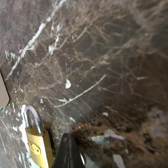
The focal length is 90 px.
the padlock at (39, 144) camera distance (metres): 0.103
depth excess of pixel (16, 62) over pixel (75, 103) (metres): 0.050
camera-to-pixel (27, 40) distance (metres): 0.113
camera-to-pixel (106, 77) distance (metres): 0.070
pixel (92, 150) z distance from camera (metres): 0.085
